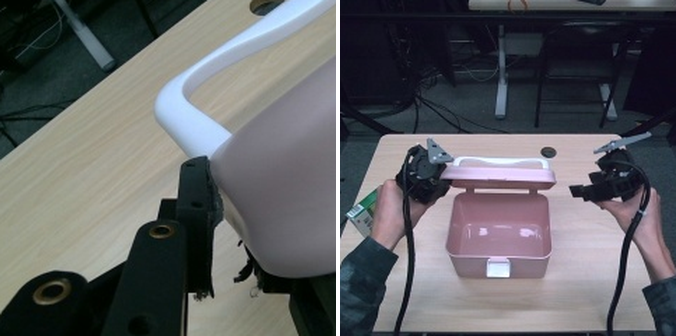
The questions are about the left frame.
which farther point [7, 13] or point [9, 213]: Point [7, 13]
which farther point [105, 250] or point [0, 154]: Point [0, 154]
which farther point [101, 63] or point [86, 229]: Point [101, 63]
point [231, 99] camera depth: 383 millimeters
